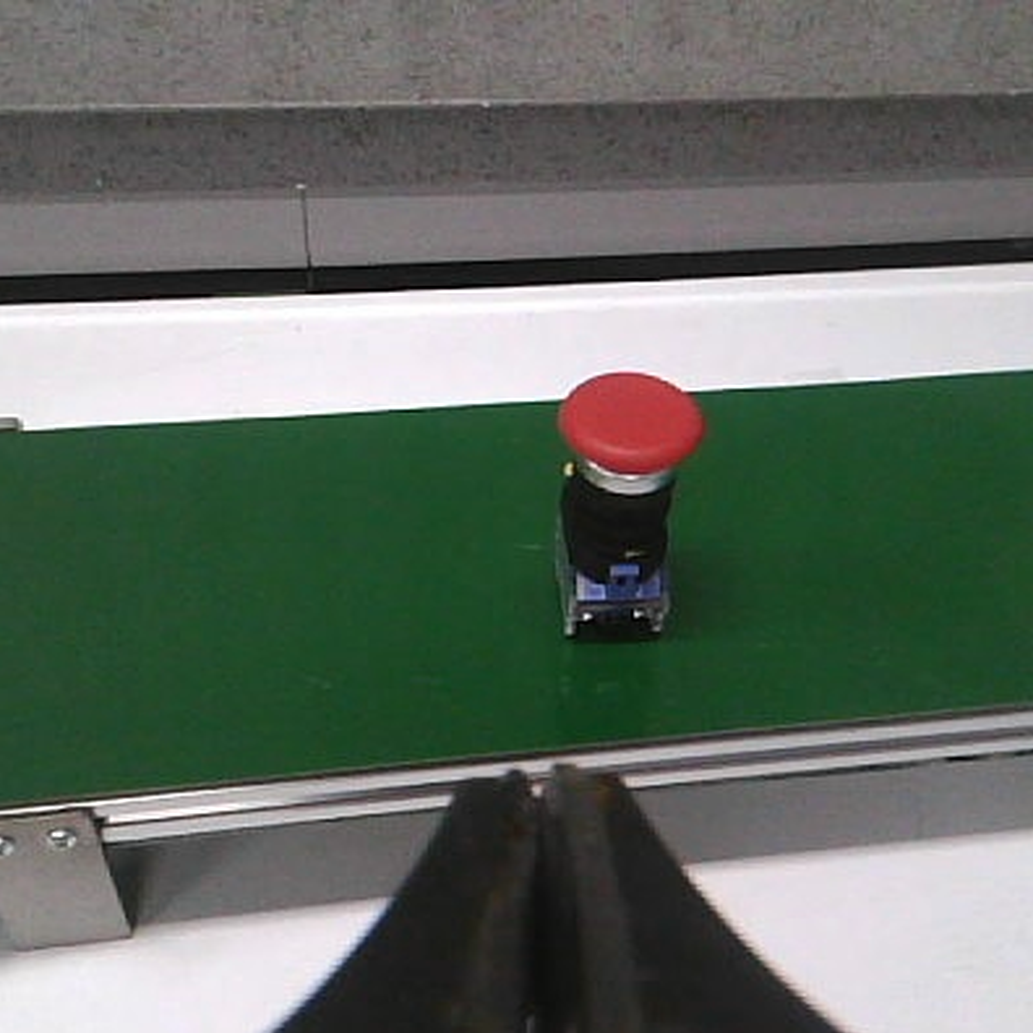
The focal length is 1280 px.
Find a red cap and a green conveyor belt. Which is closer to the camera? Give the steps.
Red cap: pixel (629, 423), depth ≈ 32.6 cm
Green conveyor belt: pixel (56, 614), depth ≈ 37.7 cm
Depths: 32.6 < 37.7
Closer: red cap
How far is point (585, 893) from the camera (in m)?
0.093
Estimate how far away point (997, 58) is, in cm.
58.4
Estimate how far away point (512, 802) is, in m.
0.111
